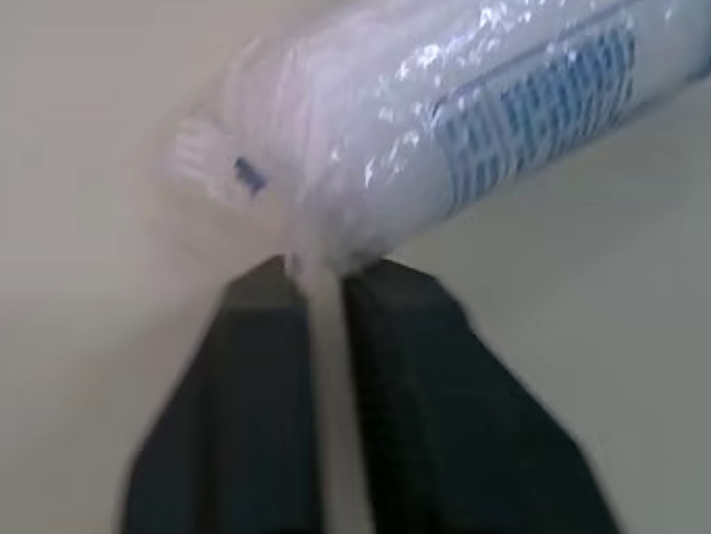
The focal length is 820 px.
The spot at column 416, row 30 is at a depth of 9.7 centimeters.
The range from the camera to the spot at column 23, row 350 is 9.7 centimeters.
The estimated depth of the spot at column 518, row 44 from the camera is 9.8 centimeters.
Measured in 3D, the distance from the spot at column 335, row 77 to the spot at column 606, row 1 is 3.5 centimeters.
